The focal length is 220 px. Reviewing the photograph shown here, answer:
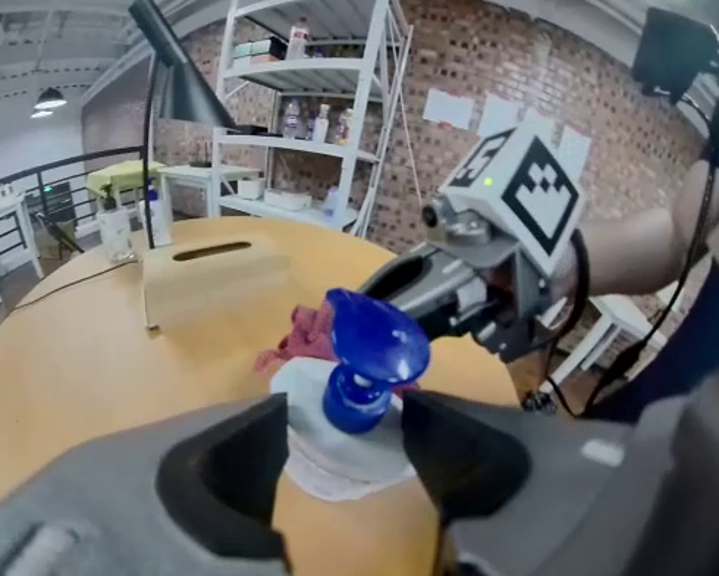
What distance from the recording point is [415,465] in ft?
0.260

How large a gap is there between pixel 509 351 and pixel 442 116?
1578 mm

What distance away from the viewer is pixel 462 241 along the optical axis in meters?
0.134

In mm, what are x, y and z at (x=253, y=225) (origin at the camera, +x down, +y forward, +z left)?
(-196, 623, 328)

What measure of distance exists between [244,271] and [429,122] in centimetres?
151.3

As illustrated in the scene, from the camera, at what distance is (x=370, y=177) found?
1470 mm

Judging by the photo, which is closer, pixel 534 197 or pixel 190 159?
pixel 534 197

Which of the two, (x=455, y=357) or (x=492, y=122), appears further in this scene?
(x=492, y=122)

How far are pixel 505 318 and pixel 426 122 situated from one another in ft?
5.118

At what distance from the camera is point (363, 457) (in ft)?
0.275

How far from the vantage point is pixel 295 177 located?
1628 mm

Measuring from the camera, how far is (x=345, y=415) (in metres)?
0.084

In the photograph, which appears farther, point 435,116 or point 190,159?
point 190,159

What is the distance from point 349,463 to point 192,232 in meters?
0.661

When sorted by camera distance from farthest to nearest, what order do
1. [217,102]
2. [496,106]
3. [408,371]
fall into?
[496,106] → [217,102] → [408,371]

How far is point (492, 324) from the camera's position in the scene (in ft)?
0.499

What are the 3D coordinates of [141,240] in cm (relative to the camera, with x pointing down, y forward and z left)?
(-12.0, 39.8, 54.5)

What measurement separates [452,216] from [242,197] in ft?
4.910

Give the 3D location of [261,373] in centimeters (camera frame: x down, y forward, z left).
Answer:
(10.9, 25.1, 12.1)

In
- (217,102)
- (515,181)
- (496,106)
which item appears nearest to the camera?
(515,181)

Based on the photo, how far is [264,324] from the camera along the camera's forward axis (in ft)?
1.049

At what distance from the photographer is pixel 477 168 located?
0.411 ft

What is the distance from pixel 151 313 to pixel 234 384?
158 millimetres
